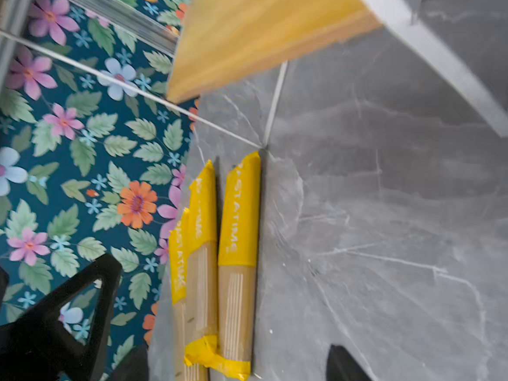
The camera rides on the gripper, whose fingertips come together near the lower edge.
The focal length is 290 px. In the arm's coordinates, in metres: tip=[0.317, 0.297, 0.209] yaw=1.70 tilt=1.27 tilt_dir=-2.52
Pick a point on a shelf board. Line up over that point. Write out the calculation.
Shelf board: at (272, 8)
Going straight down, the gripper lands at: (483, 365)
Offset right in the picture ≈ 0.015 m (measured parallel to the ground, though from here the point appears left of the landing spot)
Offset up in the picture ≈ 0.187 m
Picture right, in the arm's axes = (cos(yaw), sin(yaw)) = (cos(1.70), sin(1.70)) = (-0.129, 0.992)
Picture up, in the arm's axes = (-sin(yaw), cos(yaw)) = (-0.992, -0.129)
Move = offset right · picture right + offset up · picture up = 0.015 · (-0.129, 0.992) + 0.187 · (-0.992, -0.129) = (-0.187, -0.009) m
Goal = tip + move = (0.317, 0.297) + (-0.187, -0.009) = (0.130, 0.288) m
Distance to move = √((-0.187)² + (-0.009)²) = 0.187 m
Lined up before moving (within 0.02 m)? 0.187 ≥ 0.02, so no
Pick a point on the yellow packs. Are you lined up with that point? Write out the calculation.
Yellow packs: at (231, 266)
Going straight down, the gripper lands at: (483, 365)
Offset right in the picture ≈ -0.234 m
Offset up in the picture ≈ 0.116 m
Picture right, in the arm's axes = (cos(yaw), sin(yaw)) = (cos(1.70), sin(1.70)) = (-0.129, 0.992)
Picture up, in the arm's axes = (-sin(yaw), cos(yaw)) = (-0.992, -0.129)
Move = offset right · picture right + offset up · picture up = -0.234 · (-0.129, 0.992) + 0.116 · (-0.992, -0.129) = (-0.085, -0.247) m
Goal = tip + move = (0.317, 0.297) + (-0.085, -0.247) = (0.232, 0.050) m
Distance to move = √((-0.085)² + (-0.247)²) = 0.261 m
Lined up (within 0.02 m)? 0.261 ≥ 0.02, so no
